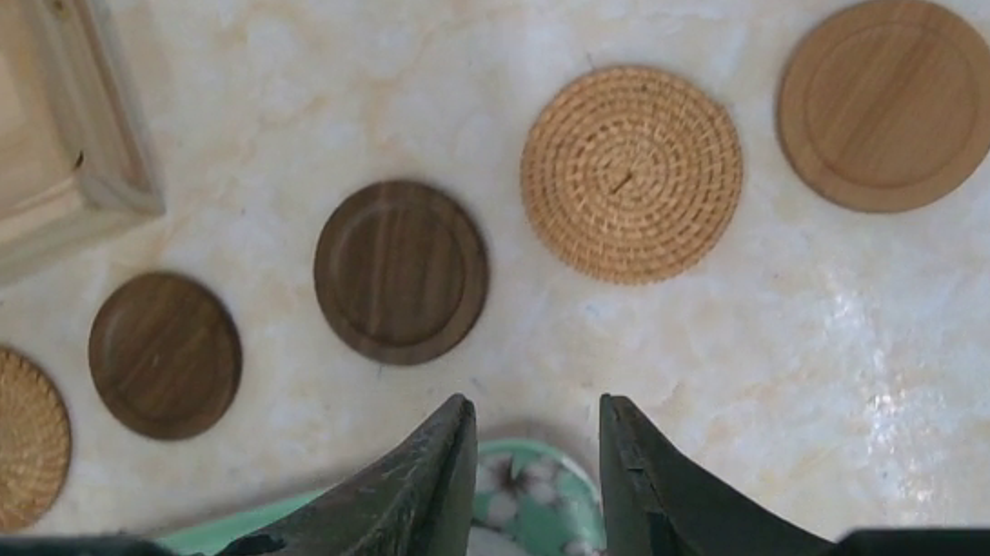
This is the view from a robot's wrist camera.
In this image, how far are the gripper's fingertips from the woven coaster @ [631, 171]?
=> approx. 7.7 inches
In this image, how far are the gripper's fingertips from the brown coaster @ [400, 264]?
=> approx. 8.4 inches
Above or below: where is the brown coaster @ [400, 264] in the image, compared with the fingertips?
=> above
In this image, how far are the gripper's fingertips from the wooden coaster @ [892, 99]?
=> approx. 9.4 inches
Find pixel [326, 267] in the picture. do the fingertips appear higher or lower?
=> lower
